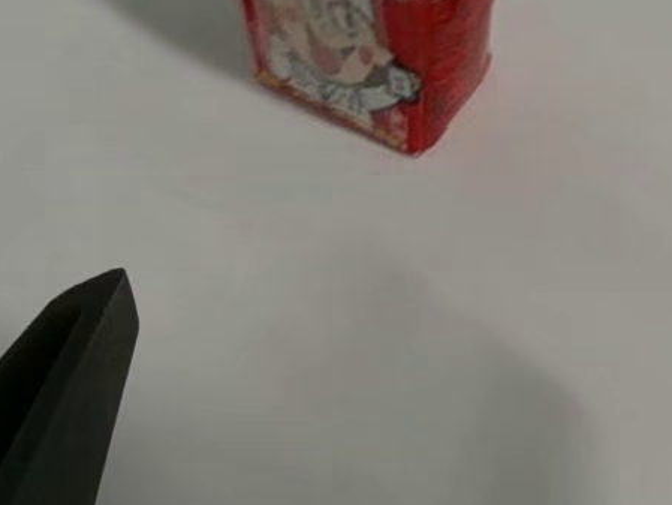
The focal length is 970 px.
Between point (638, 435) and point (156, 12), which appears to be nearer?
point (638, 435)

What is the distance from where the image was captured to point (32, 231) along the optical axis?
235mm

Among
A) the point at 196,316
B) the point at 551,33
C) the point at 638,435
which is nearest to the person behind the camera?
the point at 638,435

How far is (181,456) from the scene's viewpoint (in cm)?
20.2

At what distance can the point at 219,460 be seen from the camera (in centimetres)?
19.9

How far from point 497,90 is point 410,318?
63 mm

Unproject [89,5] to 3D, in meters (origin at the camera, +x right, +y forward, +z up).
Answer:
(-0.063, 0.266, 0.063)

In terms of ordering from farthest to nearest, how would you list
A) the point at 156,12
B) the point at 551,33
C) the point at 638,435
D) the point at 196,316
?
the point at 156,12 → the point at 551,33 → the point at 196,316 → the point at 638,435

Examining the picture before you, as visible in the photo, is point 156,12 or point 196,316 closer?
point 196,316

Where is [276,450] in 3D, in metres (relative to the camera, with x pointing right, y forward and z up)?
(-0.012, 0.198, -0.041)

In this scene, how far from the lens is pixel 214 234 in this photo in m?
0.23

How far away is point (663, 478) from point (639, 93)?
9.3cm

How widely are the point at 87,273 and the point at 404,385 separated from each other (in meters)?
0.08

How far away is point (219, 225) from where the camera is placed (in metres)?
0.23

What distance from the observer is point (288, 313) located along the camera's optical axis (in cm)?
21.3

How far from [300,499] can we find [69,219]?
0.09 metres

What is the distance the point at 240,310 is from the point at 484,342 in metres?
0.05

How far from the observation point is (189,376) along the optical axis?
210 mm

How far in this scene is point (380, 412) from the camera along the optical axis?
0.20 metres

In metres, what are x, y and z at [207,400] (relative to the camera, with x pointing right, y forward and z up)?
(-0.027, 0.206, -0.032)

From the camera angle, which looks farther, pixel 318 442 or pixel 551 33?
pixel 551 33

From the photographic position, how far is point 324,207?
0.23 m

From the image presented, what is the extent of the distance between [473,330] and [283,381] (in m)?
0.04
